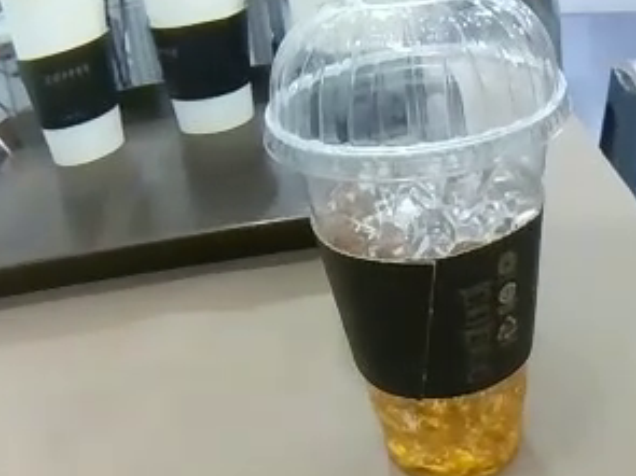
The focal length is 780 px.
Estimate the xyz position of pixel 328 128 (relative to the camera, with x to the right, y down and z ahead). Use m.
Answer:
(0.003, -0.030, 0.216)

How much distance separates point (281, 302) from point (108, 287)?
0.11 meters

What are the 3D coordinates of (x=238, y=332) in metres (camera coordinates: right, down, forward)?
(-0.041, 0.047, 0.395)

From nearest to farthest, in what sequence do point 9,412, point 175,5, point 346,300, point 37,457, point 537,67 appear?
point 537,67, point 346,300, point 37,457, point 9,412, point 175,5

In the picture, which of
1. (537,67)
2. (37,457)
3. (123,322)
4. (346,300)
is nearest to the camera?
(537,67)

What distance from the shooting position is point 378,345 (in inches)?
9.91

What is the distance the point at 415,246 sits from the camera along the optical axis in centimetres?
22.1

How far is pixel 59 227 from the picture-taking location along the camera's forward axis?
20.63 inches

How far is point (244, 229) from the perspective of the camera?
1.428 feet

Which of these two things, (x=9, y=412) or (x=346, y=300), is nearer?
(x=346, y=300)

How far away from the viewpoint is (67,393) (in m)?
0.38

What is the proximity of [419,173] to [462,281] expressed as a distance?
0.04m

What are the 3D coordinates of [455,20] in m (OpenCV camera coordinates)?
(0.036, -0.061, 0.209)

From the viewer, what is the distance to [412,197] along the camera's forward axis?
211mm

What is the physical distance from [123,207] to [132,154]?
0.10m

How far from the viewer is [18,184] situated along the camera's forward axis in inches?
23.93

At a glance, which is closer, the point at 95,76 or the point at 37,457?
the point at 37,457

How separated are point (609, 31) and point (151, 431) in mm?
3723

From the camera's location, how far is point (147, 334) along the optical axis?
40.6cm

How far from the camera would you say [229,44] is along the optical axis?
585 millimetres

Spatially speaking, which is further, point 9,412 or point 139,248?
point 139,248

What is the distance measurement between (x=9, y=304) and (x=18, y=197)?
0.494 feet

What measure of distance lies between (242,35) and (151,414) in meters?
0.34
